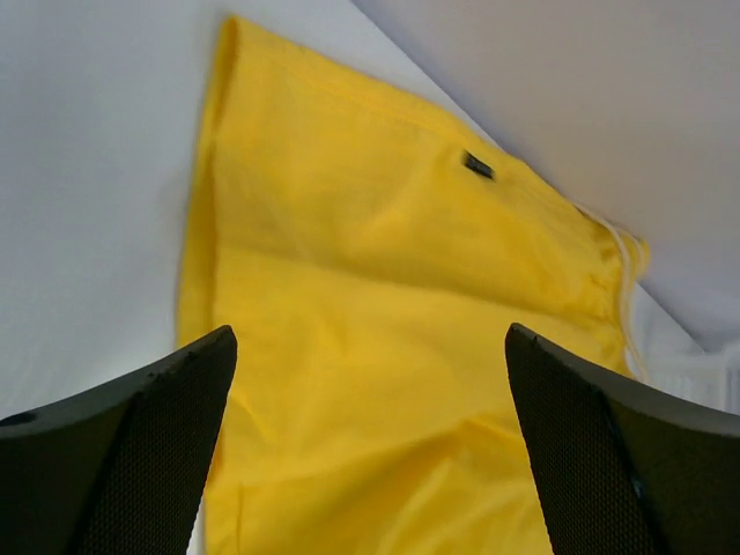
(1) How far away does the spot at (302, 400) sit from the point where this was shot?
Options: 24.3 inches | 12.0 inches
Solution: 12.0 inches
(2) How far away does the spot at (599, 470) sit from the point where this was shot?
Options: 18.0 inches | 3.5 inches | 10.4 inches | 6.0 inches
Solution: 3.5 inches
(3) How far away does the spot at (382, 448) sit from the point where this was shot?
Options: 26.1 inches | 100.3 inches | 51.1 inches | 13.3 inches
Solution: 13.3 inches
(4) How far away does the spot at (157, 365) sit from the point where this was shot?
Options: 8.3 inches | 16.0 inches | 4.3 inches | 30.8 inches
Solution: 4.3 inches
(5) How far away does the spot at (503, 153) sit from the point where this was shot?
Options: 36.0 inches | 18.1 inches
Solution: 18.1 inches
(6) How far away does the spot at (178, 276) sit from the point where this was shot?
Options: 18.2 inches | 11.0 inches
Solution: 11.0 inches
